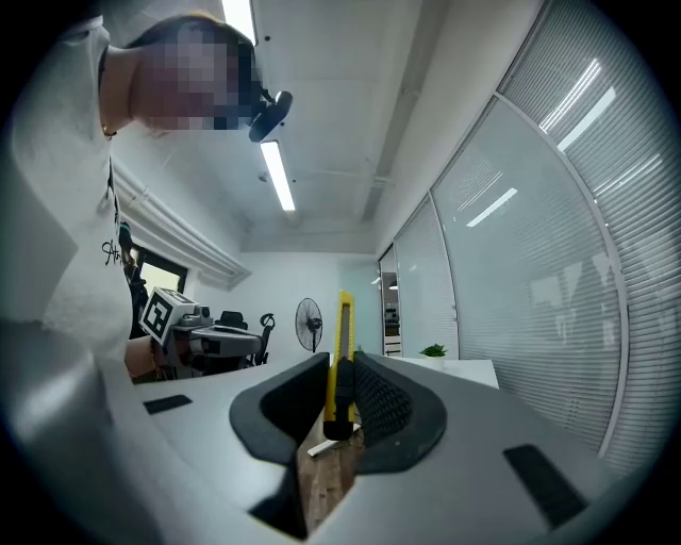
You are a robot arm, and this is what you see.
Distance of the point at (368,332) from the lens?
a: 4.70 m
b: 3.05 m
b
Quick check: how far is the point at (214,201) from the point at (327,304)?
a: 6.52 m
b: 2.97 m
b
Estimate the distance between the camera and the point at (214,201).
a: 1.09 m
b: 0.50 m
c: 2.38 m
c
farther from camera: the point at (241,297) or the point at (316,176)?
a: the point at (316,176)
b: the point at (241,297)
b
How far are the point at (480,324) and the point at (241,297) from each other?
a: 5.30 m
b: 3.78 m
b
Next, the distance between the point at (316,176) and the point at (368,332).
a: 0.93 m
b: 1.70 m
c: 3.11 m
d: 5.68 m
c
Please report the distance between the lens and the point at (480,324).
a: 0.56 m
b: 1.41 m
c: 0.89 m
d: 0.35 m
c
At what distance from the camera does the point at (318,202) appear?
a: 3.28 m
b: 1.57 m
a
